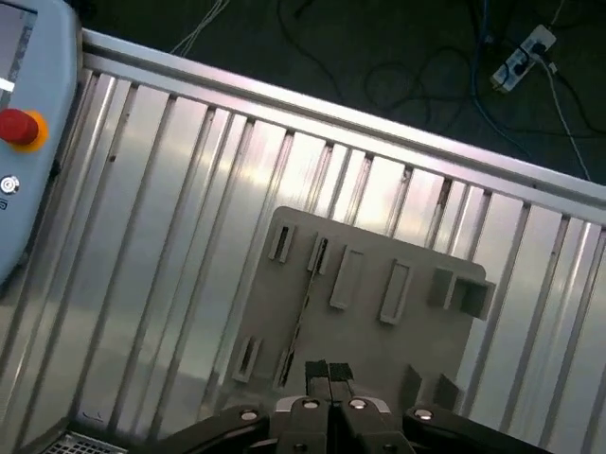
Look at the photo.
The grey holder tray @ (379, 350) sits 34.7 centimeters from the camera.
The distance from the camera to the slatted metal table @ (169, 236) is 36.0 centimeters.
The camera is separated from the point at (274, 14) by 119.0 centimeters.
